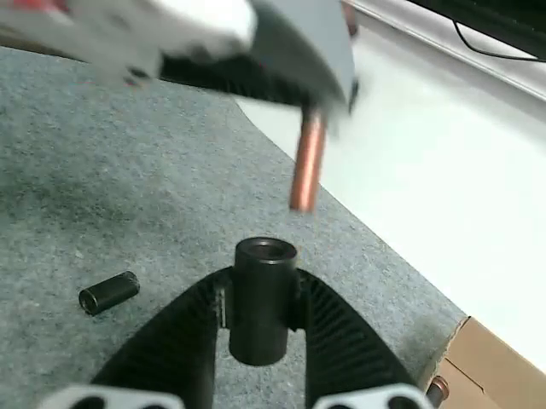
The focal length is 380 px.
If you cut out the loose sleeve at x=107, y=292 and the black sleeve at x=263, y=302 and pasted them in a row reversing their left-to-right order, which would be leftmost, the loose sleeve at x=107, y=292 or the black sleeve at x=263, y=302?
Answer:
the black sleeve
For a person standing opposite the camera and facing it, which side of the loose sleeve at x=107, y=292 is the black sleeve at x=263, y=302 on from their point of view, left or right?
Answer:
left
